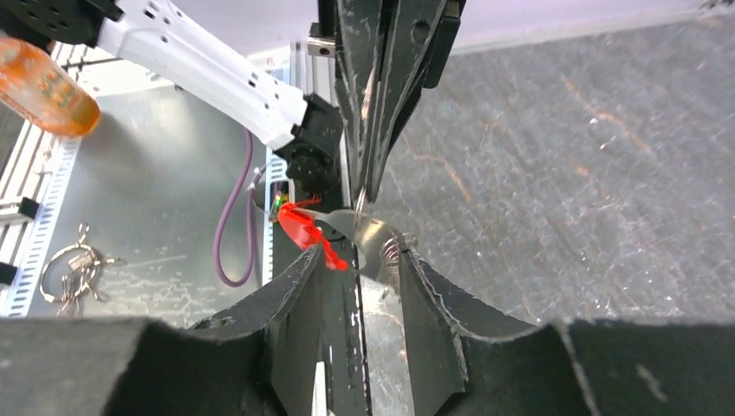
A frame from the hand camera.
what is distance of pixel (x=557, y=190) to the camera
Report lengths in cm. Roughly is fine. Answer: 52 centimeters.
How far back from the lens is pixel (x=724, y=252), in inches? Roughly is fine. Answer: Depth: 18 inches.
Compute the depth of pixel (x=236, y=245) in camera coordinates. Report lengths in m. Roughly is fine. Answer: About 0.53 meters.
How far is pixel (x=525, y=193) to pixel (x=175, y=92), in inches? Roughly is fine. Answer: roughly 25 inches
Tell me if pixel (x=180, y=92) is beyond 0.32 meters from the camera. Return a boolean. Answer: true
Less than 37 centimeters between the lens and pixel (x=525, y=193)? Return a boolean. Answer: false
